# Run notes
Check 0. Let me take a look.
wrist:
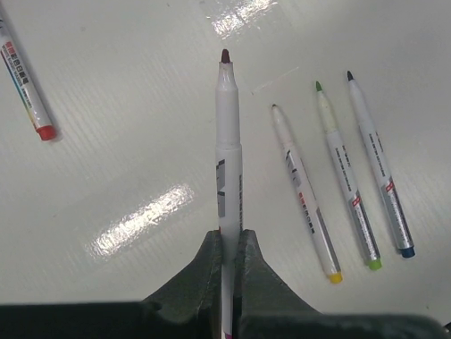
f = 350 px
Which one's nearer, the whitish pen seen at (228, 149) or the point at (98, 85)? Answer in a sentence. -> In the depth comparison of the whitish pen seen at (228, 149) and the point at (98, 85), the closer one is the whitish pen seen at (228, 149).
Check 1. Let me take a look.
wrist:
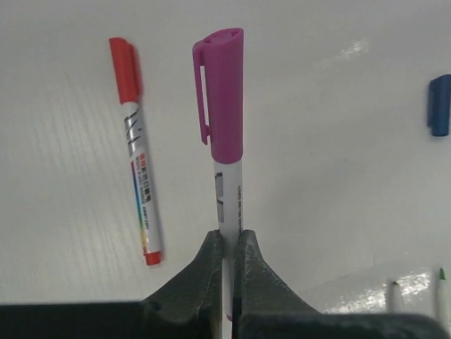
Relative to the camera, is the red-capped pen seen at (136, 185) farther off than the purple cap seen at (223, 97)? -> Yep
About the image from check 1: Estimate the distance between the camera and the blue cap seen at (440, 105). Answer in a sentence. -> The blue cap seen at (440, 105) appears at a camera distance of 223 mm.
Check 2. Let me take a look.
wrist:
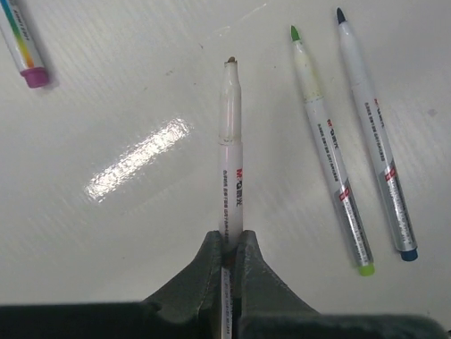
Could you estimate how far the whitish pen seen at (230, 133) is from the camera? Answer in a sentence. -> The whitish pen seen at (230, 133) lies at roughly 129 mm from the camera.
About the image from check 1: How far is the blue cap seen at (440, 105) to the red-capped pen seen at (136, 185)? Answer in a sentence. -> In the real scene, the blue cap seen at (440, 105) and the red-capped pen seen at (136, 185) are separated by 206 mm, point to point.
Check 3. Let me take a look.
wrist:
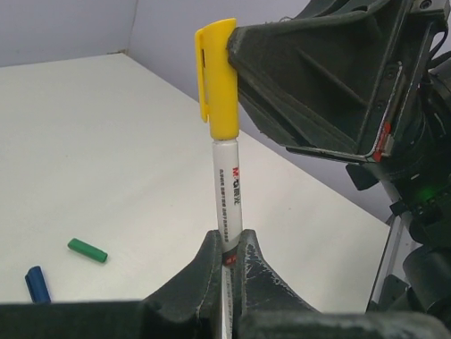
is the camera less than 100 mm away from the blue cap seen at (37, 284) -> Nope
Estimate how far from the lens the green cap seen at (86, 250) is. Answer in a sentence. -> Looking through the camera, the green cap seen at (86, 250) is about 386 mm away.
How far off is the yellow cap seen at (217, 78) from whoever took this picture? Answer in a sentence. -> Relative to the camera, the yellow cap seen at (217, 78) sits at a depth of 126 mm.
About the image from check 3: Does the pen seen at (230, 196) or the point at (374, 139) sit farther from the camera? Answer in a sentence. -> Of the pen seen at (230, 196) and the point at (374, 139), the one farther from the camera is the point at (374, 139).
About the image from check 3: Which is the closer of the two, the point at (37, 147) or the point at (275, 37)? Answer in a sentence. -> From the camera's viewpoint, the closer of the point at (37, 147) and the point at (275, 37) is the point at (275, 37).
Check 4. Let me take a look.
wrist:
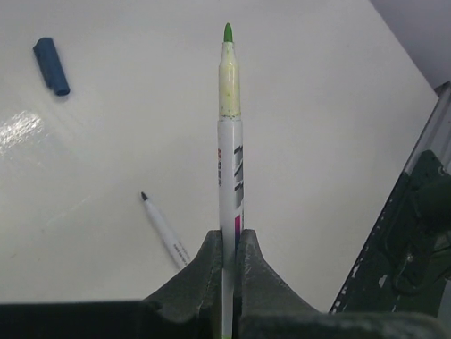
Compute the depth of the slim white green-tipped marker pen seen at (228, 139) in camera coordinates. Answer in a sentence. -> The picture puts the slim white green-tipped marker pen seen at (228, 139) at a depth of 135 mm.
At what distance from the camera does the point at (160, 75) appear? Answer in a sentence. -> Seen from the camera, the point at (160, 75) lies at a depth of 308 mm.
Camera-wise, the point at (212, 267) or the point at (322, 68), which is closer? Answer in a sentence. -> Of the point at (212, 267) and the point at (322, 68), the one in front from the camera's view is the point at (212, 267).
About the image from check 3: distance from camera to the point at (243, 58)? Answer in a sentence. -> The point at (243, 58) is at a depth of 122 mm.
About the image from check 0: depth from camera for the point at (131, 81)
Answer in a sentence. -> From the lens, the point at (131, 81) is about 246 mm away.
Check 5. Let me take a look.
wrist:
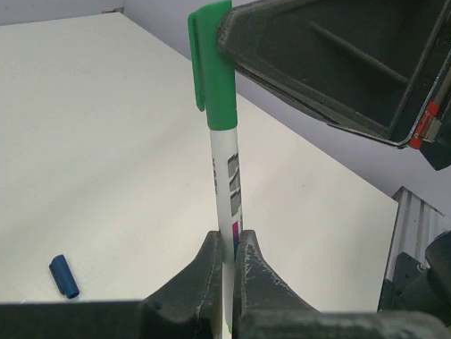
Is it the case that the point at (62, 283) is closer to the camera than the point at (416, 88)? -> Nope
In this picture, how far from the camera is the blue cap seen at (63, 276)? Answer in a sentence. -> The camera sees the blue cap seen at (63, 276) at a depth of 320 mm.
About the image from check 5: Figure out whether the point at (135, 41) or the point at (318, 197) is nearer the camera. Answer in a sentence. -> From the camera's viewpoint, the closer of the point at (318, 197) and the point at (135, 41) is the point at (318, 197).
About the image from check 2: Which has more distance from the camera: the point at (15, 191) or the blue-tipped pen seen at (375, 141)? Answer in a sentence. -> Of the blue-tipped pen seen at (375, 141) and the point at (15, 191), the one with the larger depth is the point at (15, 191).
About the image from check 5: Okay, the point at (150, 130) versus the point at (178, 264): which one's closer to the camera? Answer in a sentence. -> Comparing the point at (150, 130) and the point at (178, 264), the smaller distance from the camera belongs to the point at (178, 264).
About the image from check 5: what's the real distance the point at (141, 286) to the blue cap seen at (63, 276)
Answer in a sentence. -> The point at (141, 286) and the blue cap seen at (63, 276) are 71 mm apart.
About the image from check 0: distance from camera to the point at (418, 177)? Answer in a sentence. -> In camera coordinates, the point at (418, 177) has a depth of 234 mm.
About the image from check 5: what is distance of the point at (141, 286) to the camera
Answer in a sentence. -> Along the camera's viewing axis, the point at (141, 286) is 348 mm out.
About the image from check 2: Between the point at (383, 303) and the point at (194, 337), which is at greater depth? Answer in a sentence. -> Measured from the camera, the farther of the point at (383, 303) and the point at (194, 337) is the point at (383, 303).
